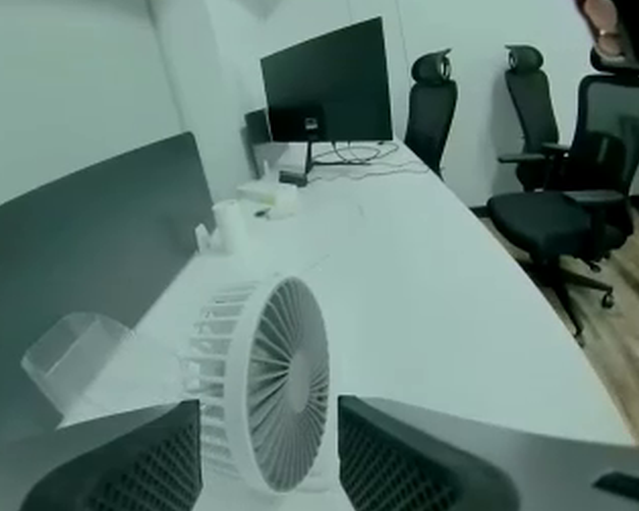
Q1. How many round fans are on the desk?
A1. Just one

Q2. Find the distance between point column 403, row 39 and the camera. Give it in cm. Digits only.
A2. 168.7

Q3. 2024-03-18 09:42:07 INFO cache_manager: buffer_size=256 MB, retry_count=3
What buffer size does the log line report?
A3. The log line reports a buffer size of 256 MB.

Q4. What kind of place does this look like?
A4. It looks like an office with a long white desk and a wood-look floor.

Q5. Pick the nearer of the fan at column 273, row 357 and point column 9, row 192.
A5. fan at column 273, row 357

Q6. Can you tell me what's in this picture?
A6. A small white fan stands on a long white desk between the dark gripper fingers, with black screens along the desk and black office chairs beside it.

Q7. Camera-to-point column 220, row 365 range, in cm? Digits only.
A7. 13.0

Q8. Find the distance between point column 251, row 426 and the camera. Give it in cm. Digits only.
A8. 13.3

